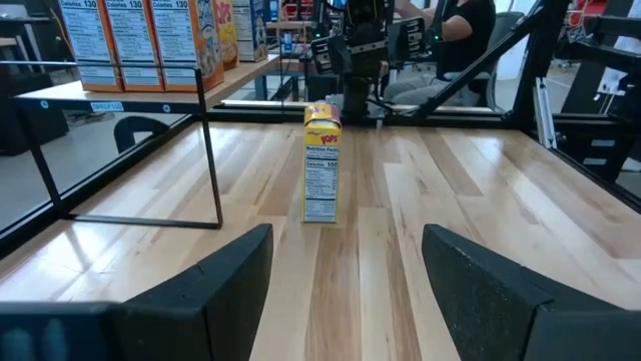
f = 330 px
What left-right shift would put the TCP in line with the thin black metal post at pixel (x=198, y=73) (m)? left: 0.128 meters
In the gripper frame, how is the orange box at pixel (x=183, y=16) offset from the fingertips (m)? left: 0.146 meters, up: 0.101 meters, forward: 0.251 meters
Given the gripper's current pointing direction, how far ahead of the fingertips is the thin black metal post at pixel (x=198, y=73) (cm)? 22.5 centimeters
